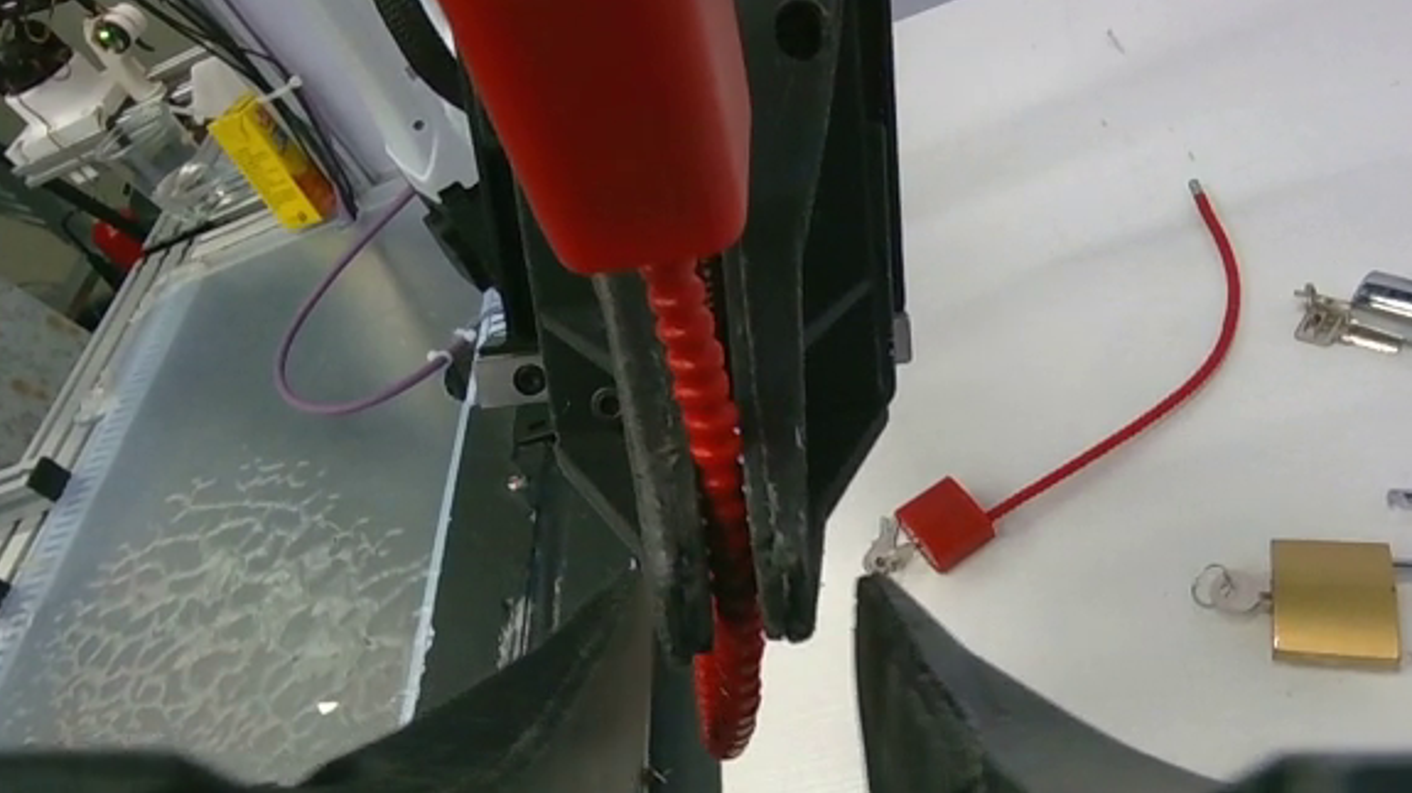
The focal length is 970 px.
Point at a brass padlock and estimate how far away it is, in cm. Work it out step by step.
Location: (1329, 595)
Edge pixels: (1350, 543), (1400, 663)
Size in the image = sqrt((1400 - 1350)**2 + (663 - 543)**2) = 130 px
Real size ~ 4.6 cm
Distance = focal length * real size / size in the image = 970 * 4.6 / 130 = 34.3 cm
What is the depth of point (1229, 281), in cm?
46.2
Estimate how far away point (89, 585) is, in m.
0.653
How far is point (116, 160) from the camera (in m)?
1.208
